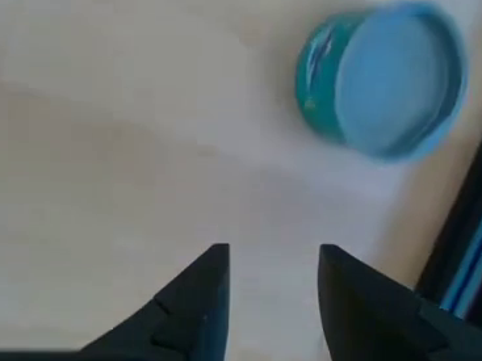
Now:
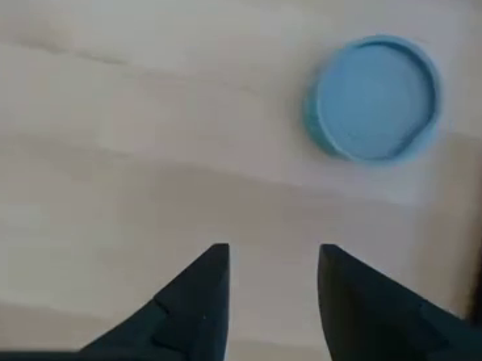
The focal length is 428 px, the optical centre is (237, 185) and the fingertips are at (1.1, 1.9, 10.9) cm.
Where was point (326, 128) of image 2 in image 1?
[339, 113]
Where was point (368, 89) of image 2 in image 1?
[389, 68]
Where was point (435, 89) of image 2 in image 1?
[460, 75]
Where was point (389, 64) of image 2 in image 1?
[415, 41]
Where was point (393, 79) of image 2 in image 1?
[415, 59]
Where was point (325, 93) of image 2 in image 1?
[344, 66]
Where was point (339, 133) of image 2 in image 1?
[349, 119]
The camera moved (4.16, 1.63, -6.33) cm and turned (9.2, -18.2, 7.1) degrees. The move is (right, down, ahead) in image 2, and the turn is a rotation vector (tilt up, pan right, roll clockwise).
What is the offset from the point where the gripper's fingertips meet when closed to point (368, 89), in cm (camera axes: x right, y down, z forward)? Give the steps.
Match in image 1: (389, 68)
Lens distortion: small
Without the rotation = (389, 68) rotated by (-9.2, 18.2, -7.1) degrees = (543, 96)
Disparity in x = 543 - 368 = 175 px
Pixels from centre = 543 - 237 = 306 px
Depth = (focal length * move right - pixels from centre * move ahead) / disparity = (428 * 4.16 - 306 * (-6.33)) / 175 = (1780.48 - (-1936.98)) / 175 = 3717.46 / 175 = 21.2 cm
Right of the camera = (x - centre x) * depth / focal length = (368 - 237) * 21.2 / 428 = 6.5 cm
Down from the camera = (y - centre y) * depth / focal length = (89 - 185) * 21.2 / 428 = -4.8 cm
From the fingertips = (right, down, depth) - fingertips = (6.5, -4.8, 21.2) - (1.1, 1.9, 10.9) = (5.4, -6.7, 10.3) cm
Between the fingers? no
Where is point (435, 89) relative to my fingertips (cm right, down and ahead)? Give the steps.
Match in image 1: (460, 75)
Lens distortion: small
Without the rotation = (460, 75) rotated by (-9.2, 18.2, -7.1) degrees = (644, 86)
Disparity in x = 644 - 435 = 209 px
Pixels from centre = 644 - 237 = 407 px
Depth = (focal length * move right - pixels from centre * move ahead) / disparity = (428 * 4.16 - 407 * (-6.33)) / 209 = (1780.48 - (-2576.31)) / 209 = 4356.79 / 209 = 20.8 cm
Right of the camera = (x - centre x) * depth / focal length = (435 - 237) * 20.8 / 428 = 9.6 cm
Down from the camera = (y - centre y) * depth / focal length = (89 - 185) * 20.8 / 428 = -4.7 cm
From the fingertips = (right, down, depth) - fingertips = (9.6, -4.7, 20.8) - (1.1, 1.9, 10.9) = (8.5, -6.6, 9.9) cm
Between the fingers? no
